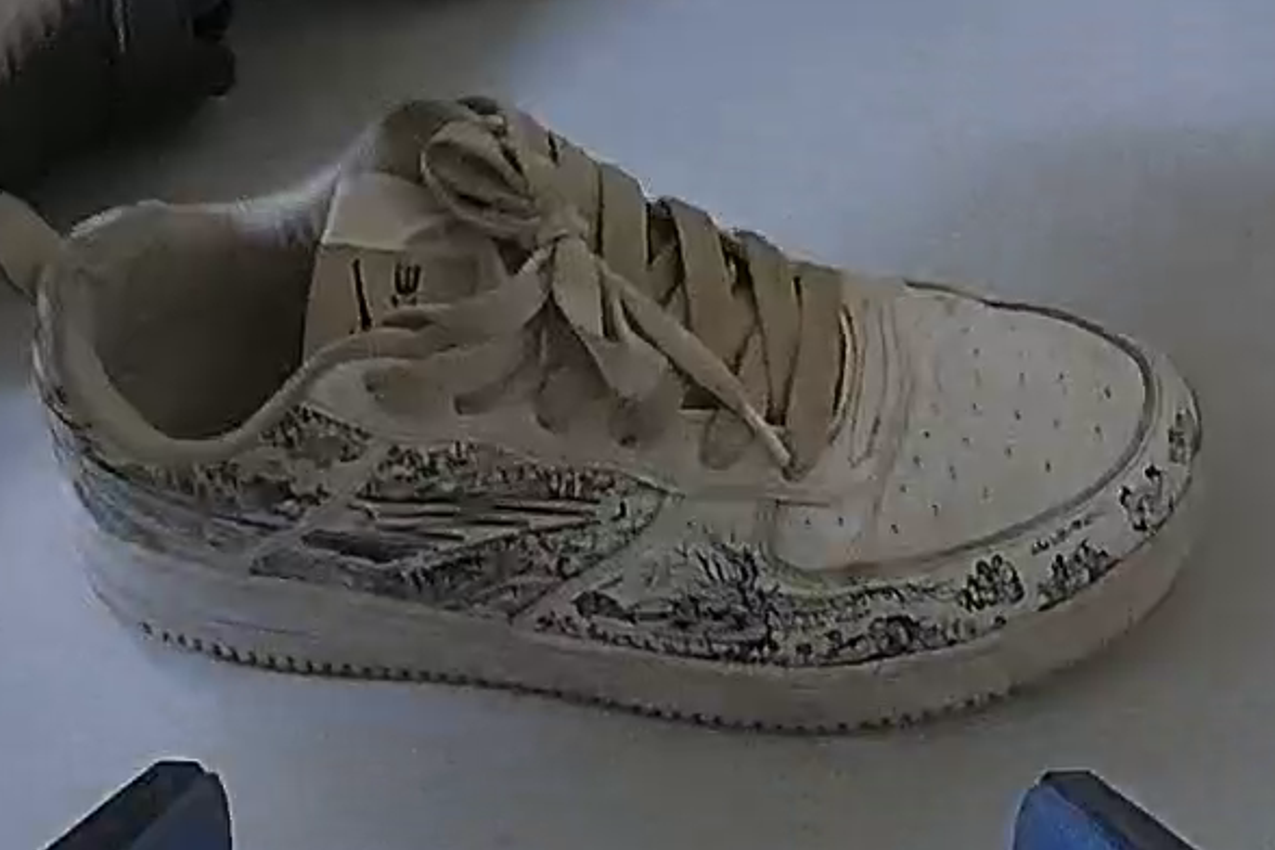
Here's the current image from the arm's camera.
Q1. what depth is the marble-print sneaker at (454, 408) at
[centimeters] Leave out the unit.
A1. 34.2

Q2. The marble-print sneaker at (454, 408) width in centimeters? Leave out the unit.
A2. 12.5

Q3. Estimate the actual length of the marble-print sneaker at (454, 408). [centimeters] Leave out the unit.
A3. 26.9

